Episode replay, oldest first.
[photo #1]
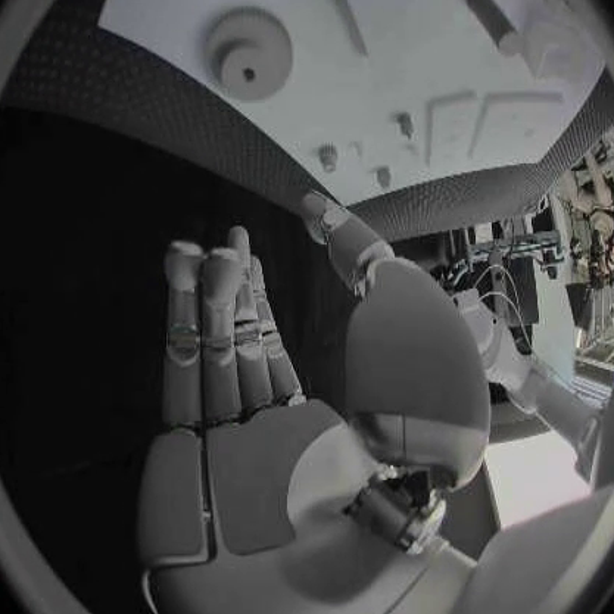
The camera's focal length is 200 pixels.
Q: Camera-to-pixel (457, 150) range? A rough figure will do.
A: About 7 inches
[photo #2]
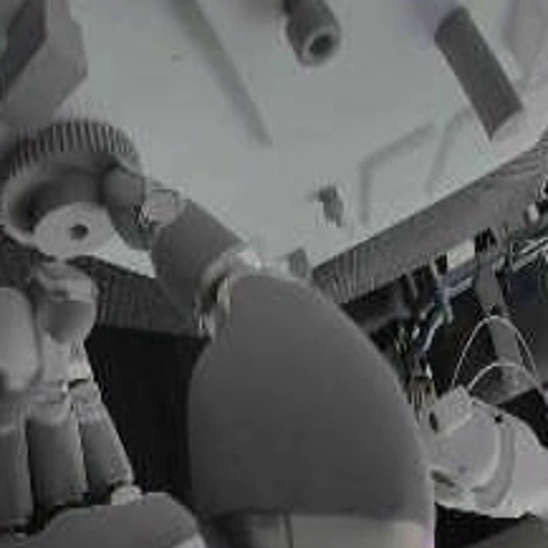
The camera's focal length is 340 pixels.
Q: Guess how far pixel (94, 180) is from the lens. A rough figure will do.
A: About 4 inches
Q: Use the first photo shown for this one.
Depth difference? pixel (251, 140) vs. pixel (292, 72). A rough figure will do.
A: About 3 inches
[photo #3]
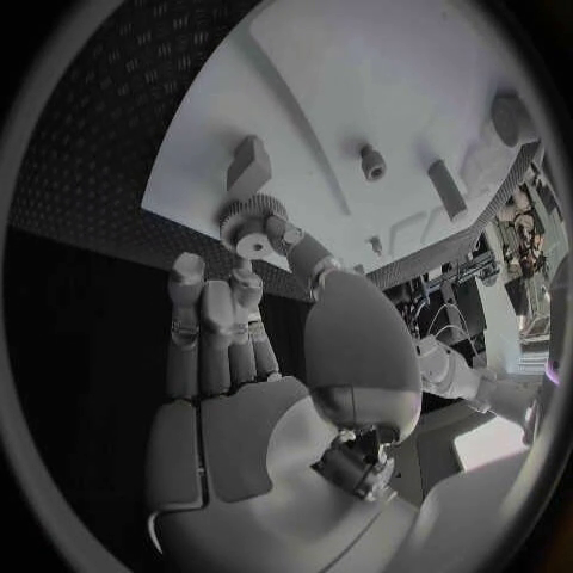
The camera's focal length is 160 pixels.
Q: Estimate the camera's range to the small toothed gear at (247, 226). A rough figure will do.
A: About 5 inches
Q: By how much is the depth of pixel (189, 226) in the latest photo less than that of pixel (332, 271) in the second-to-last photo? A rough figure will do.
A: 13 inches
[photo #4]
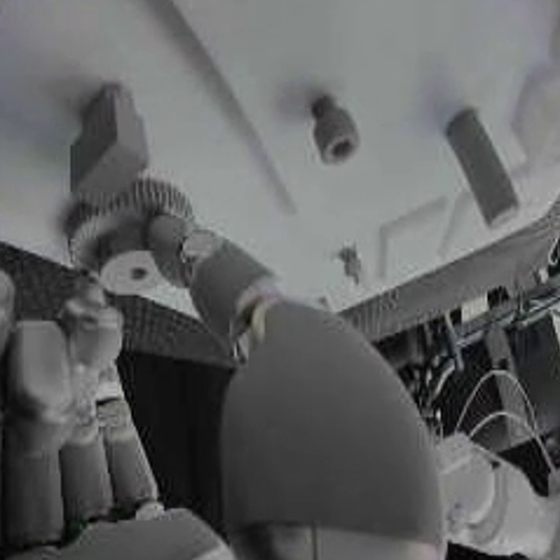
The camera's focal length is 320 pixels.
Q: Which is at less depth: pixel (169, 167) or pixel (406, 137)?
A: Pixel (169, 167)
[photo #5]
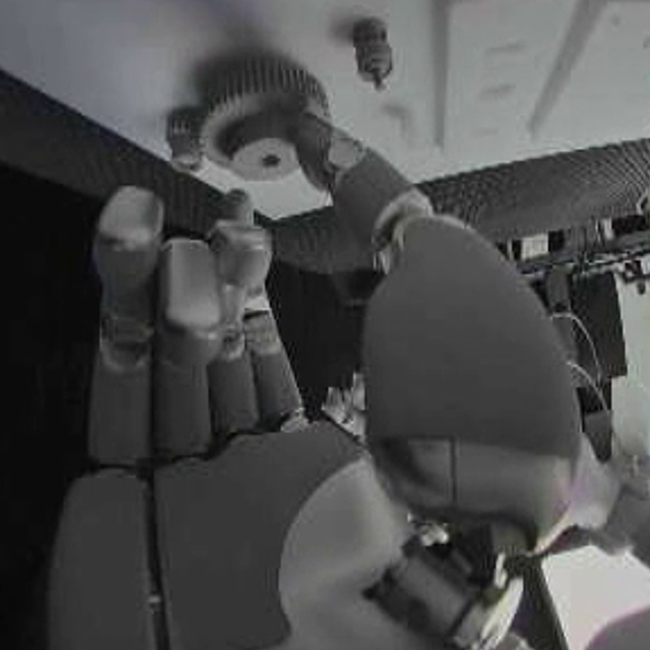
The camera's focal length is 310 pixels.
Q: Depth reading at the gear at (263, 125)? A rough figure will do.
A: About 4 inches
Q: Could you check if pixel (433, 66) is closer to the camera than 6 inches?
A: Yes
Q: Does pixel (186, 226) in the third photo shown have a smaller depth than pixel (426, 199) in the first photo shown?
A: Yes
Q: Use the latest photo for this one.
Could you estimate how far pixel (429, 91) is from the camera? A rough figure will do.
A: About 5 inches
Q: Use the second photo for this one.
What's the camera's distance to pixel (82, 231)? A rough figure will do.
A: About 5 inches
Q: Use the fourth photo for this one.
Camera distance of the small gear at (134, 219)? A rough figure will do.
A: About 5 inches
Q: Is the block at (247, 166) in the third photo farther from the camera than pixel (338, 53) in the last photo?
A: No
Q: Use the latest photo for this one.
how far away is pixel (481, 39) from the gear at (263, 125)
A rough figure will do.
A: About 4 inches
